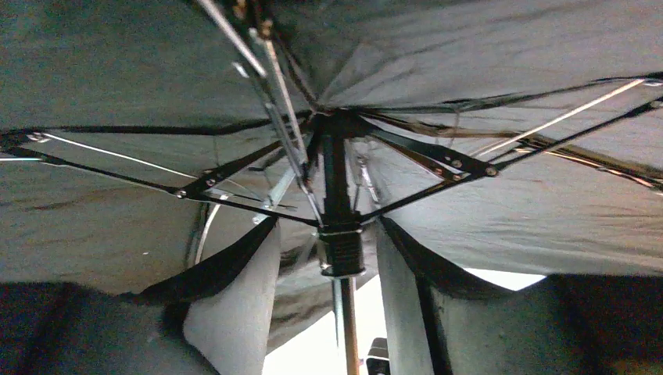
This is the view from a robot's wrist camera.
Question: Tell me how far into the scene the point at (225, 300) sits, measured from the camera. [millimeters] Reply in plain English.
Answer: About 73 mm from the camera.

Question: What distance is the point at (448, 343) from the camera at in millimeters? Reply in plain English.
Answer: 57 mm.

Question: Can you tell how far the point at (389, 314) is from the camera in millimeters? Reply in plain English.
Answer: Its depth is about 111 mm.

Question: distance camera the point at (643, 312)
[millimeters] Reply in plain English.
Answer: Its depth is about 32 mm.

